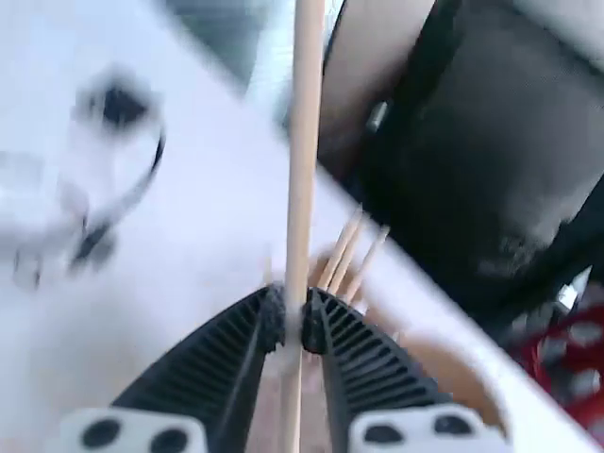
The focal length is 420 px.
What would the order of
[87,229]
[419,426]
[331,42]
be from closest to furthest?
[419,426] < [87,229] < [331,42]

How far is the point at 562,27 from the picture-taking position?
679mm

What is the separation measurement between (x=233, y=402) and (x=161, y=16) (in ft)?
2.412

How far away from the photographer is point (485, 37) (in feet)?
2.354

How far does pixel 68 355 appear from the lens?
327 mm

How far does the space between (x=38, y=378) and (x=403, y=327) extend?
33.7 centimetres

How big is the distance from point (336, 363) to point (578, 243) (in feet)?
2.508

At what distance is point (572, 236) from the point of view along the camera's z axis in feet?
2.391

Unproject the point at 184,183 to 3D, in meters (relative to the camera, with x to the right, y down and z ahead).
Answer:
(-0.147, -0.050, 0.490)

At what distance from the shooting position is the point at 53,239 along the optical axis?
385 millimetres

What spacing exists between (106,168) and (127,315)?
7.10 inches

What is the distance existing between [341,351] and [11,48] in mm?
604

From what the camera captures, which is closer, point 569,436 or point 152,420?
point 152,420

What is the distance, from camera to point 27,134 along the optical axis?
0.449 meters

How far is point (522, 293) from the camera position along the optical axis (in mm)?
803

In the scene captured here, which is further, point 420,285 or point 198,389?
point 420,285

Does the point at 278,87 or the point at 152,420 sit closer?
the point at 152,420

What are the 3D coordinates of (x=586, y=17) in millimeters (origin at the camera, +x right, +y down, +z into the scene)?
(438, -334, 674)

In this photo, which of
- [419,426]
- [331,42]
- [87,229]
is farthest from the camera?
[331,42]

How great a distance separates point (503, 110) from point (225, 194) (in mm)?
513

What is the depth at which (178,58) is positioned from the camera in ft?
2.064

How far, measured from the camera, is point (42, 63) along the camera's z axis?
0.516 metres

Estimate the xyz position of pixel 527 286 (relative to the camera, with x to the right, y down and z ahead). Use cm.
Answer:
(40.1, 11.1, 79.6)
